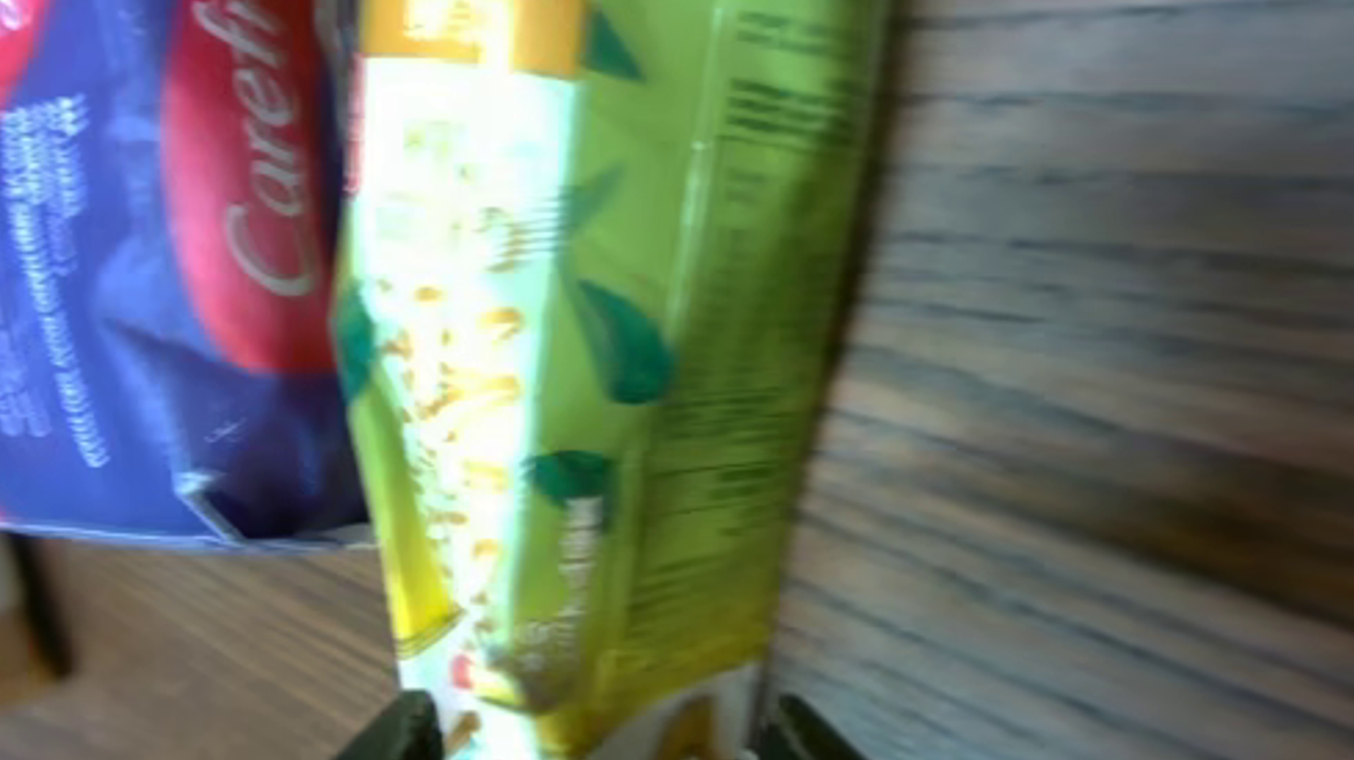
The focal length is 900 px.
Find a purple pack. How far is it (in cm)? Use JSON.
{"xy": [53, 89], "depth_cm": 11.3}
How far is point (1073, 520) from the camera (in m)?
0.112
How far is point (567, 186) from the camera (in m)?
0.086
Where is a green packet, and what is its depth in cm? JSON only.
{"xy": [612, 87], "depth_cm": 8.5}
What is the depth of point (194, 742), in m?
0.232
